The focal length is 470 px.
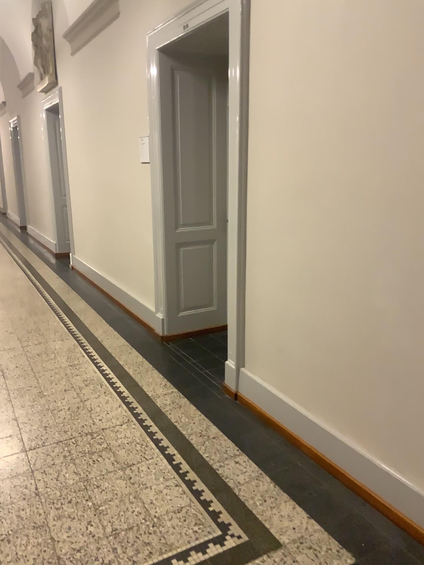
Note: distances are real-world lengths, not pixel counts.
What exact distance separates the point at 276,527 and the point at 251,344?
1149 millimetres

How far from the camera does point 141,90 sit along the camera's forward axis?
3887 mm

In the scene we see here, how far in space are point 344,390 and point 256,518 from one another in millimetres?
702

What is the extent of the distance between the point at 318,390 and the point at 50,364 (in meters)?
2.12

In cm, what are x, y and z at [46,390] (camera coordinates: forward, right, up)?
(315, -111, -77)

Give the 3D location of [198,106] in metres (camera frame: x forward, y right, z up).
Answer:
(3.82, -0.10, 1.39)

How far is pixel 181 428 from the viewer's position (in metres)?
2.70

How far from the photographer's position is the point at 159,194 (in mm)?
3840

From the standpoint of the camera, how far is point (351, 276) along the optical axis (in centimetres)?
211

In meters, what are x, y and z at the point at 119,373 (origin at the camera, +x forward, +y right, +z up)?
(3.43, -0.67, -0.71)

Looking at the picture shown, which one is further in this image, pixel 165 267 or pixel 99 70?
pixel 99 70

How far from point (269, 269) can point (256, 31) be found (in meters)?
1.29

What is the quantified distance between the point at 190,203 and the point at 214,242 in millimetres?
438

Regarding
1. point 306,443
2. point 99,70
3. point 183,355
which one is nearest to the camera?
point 306,443

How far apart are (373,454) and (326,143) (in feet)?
4.67

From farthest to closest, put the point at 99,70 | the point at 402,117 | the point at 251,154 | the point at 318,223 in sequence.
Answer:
1. the point at 99,70
2. the point at 251,154
3. the point at 318,223
4. the point at 402,117

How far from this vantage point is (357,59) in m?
1.93

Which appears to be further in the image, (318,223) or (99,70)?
(99,70)

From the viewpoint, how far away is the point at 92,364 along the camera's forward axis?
11.7 feet

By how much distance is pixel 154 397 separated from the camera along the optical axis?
307 centimetres

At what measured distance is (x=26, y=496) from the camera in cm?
215

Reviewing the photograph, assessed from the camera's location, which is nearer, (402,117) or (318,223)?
(402,117)

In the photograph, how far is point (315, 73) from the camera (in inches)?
84.6
